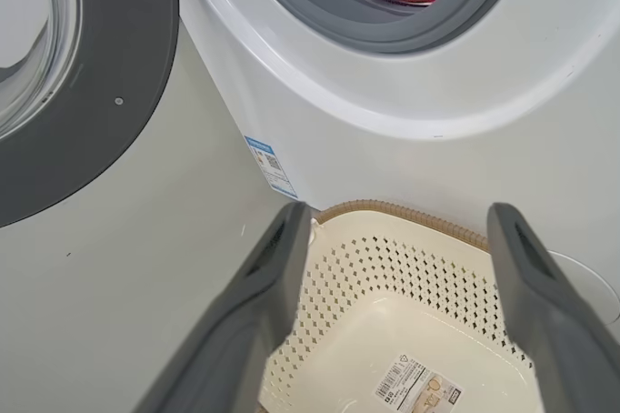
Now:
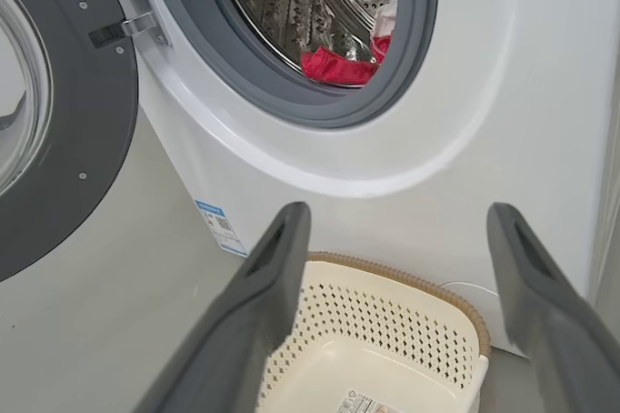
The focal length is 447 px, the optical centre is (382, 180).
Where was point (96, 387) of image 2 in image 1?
[144, 321]
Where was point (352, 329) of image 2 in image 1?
[406, 288]
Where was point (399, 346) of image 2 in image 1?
[459, 312]
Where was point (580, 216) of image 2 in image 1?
out of view
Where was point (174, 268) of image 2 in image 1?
[225, 206]
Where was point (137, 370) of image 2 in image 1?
[184, 308]
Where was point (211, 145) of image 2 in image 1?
[259, 73]
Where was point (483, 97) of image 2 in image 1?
[610, 7]
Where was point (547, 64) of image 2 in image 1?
out of view
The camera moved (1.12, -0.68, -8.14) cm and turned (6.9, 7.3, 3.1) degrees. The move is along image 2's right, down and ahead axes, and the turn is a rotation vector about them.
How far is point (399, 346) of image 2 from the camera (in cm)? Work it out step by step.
Match in image 1: (459, 312)
Lens distortion: small
With the camera's turn undone = (459, 312) rotated by (-6.9, -7.3, -3.1) degrees = (412, 367)
Shift in y = 367 - 346 = 21 px
Pixels from centre = 367 - 180 = 187 px
Depth = (focal length * move down - pixels from centre * move ahead) / shift = (447 * (-0.68) - 187 * (-8.14)) / 21 = (-303.96 - (-1522.18)) / 21 = 1218.22 / 21 = 58.0 cm
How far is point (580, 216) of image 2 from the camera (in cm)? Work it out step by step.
Match in image 1: out of view, so can't triangulate
Estimated depth ≈ 36.9 cm
